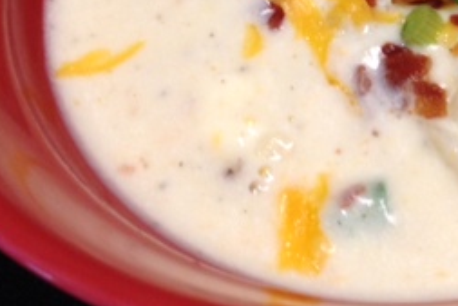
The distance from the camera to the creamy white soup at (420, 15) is 26.2 cm.
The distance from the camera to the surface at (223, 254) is 24.1 cm.
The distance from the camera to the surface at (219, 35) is 26.5 cm.
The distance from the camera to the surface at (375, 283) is 23.7 cm.
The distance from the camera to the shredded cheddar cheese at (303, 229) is 24.3 cm.
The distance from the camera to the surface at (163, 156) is 25.3 cm.
